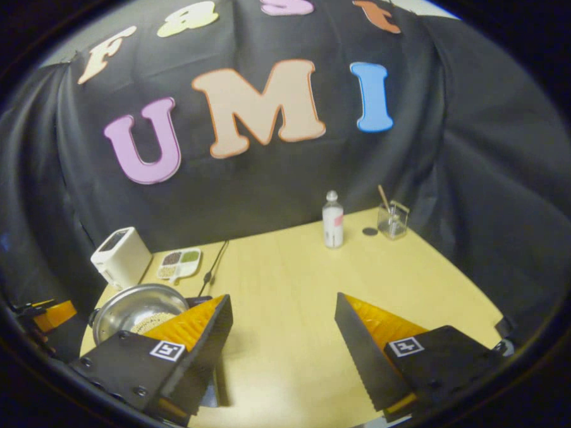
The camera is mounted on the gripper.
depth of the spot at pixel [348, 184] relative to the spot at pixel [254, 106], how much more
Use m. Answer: 0.204
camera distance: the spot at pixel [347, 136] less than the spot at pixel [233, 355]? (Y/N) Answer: N.
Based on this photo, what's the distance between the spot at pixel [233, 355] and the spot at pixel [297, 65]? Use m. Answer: 0.921
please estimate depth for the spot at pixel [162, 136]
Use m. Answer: 0.543
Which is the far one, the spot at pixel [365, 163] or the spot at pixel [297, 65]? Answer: spot at pixel [365, 163]
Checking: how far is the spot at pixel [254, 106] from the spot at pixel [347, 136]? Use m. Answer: 0.348
